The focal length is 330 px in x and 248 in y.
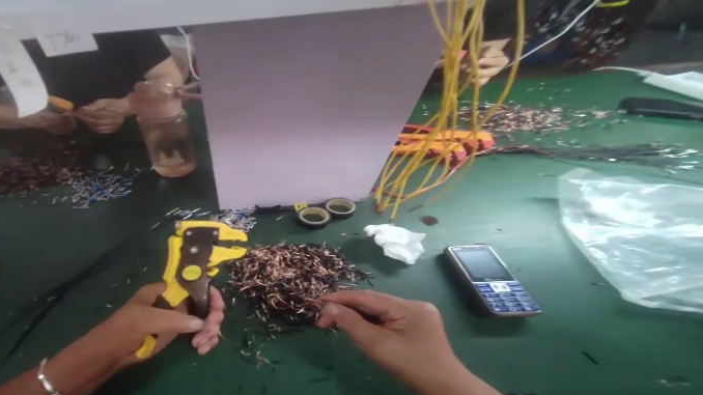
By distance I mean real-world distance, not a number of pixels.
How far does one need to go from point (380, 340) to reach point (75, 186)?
0.586m

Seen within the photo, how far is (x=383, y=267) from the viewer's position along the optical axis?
0.476 meters

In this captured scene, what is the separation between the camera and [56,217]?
41.6 cm

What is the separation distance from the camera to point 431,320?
10.51 inches

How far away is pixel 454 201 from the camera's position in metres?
0.623

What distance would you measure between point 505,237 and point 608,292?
12.9 cm

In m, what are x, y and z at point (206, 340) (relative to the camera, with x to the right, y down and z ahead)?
(-0.122, 0.170, 0.255)

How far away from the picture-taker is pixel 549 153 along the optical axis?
30.42 inches

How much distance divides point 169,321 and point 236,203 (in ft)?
1.017

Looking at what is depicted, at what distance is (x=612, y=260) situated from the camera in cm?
55.6

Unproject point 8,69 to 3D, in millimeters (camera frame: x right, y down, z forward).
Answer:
(-219, -120, 175)

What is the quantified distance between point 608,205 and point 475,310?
0.310 meters

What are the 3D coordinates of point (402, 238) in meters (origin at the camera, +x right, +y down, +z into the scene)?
(0.063, 0.076, 0.502)

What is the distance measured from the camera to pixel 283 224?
19.77 inches

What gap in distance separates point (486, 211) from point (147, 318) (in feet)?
1.763

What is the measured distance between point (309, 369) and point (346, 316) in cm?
12.3

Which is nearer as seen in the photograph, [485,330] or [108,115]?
[485,330]

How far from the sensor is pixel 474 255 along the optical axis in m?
0.505

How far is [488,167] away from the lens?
712 mm
